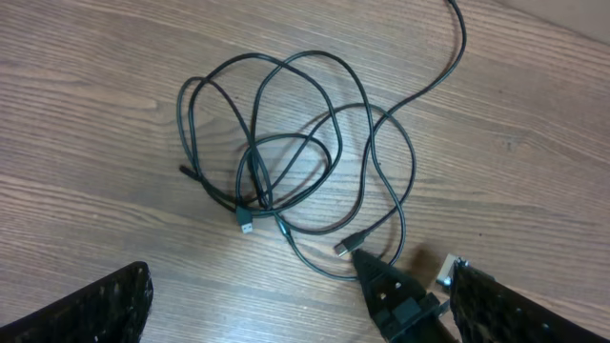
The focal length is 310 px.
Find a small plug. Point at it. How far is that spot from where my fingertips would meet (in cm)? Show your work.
Where the fingertips would meet: pixel (302, 281), depth ≈ 9.5 cm
Small plug: pixel (244, 215), depth ≈ 36.0 cm
Forward = object depth - fingertip depth = 36.0 - 9.5 = 26.5 cm
Right of the fingertips ≈ -7.0 cm
Down from the fingertips ≈ 1.7 cm
Total distance = sqrt(forward^2 + right^2 + down^2) = sqrt(26.5^2 + (-7.0)^2 + 1.7^2) = 27.5 cm
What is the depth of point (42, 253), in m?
0.345
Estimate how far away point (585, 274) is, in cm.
46.1
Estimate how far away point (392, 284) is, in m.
0.355
